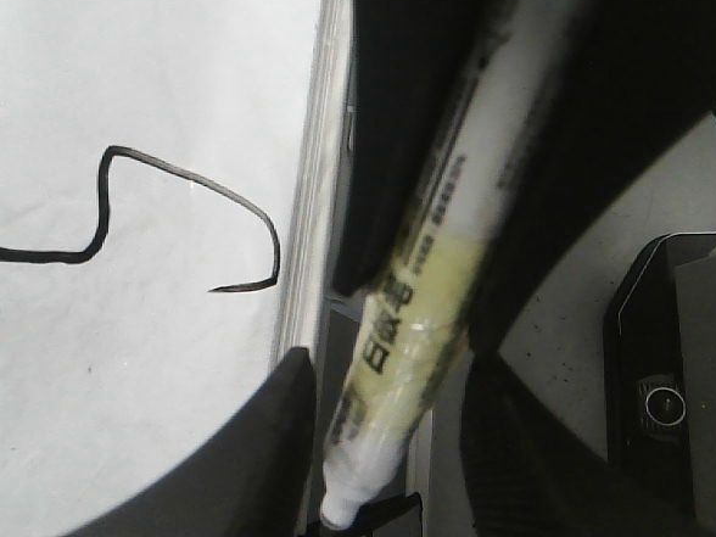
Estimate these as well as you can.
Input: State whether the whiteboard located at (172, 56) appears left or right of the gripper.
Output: left
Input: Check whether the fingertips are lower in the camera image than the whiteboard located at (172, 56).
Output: yes
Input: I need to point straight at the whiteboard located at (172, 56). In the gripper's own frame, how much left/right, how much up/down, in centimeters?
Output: left: 9.3, then up: 4.6
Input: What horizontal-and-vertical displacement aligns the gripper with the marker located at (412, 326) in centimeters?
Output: right: 0.4, then up: 2.1
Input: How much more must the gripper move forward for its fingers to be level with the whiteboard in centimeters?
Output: 17.7
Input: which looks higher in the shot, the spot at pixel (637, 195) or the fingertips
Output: the spot at pixel (637, 195)
